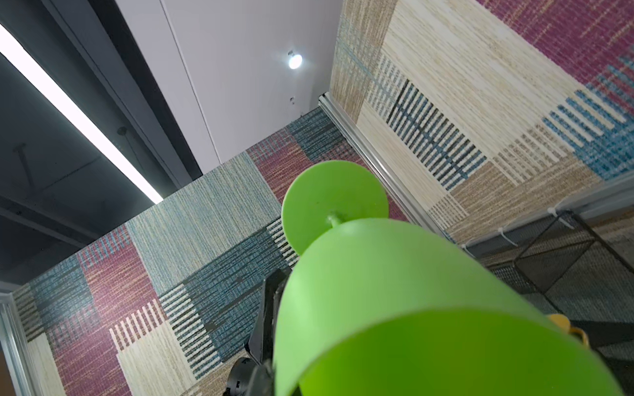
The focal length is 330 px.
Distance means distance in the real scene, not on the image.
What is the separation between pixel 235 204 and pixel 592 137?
0.729 meters

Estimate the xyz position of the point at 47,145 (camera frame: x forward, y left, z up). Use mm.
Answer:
(2591, 2372, 429)

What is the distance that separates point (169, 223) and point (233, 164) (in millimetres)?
239

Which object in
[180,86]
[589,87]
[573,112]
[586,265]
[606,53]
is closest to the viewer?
[606,53]

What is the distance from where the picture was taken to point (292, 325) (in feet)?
0.289

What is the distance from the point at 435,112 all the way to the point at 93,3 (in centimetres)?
213.2

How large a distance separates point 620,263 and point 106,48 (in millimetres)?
2614

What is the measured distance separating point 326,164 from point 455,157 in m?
0.577

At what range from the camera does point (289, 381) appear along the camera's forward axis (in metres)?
0.075

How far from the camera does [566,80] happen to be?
0.489 m

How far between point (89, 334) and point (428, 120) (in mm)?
919

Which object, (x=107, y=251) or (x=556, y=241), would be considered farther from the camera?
(x=107, y=251)

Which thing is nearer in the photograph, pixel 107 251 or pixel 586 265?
pixel 586 265

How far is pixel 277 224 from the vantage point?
0.901m

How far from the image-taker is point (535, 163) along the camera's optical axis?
0.594 meters

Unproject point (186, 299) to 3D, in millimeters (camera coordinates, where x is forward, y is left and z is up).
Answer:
(806, 337, -243)

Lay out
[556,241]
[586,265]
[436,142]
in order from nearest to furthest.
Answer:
[556,241]
[586,265]
[436,142]

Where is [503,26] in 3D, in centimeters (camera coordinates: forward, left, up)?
(50.8, -26.0, 22.9)

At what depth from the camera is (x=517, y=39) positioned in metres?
0.504

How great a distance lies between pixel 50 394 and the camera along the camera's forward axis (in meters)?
0.696

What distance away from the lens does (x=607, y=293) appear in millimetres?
630

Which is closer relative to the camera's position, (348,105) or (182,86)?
(348,105)

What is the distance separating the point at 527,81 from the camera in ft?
1.729
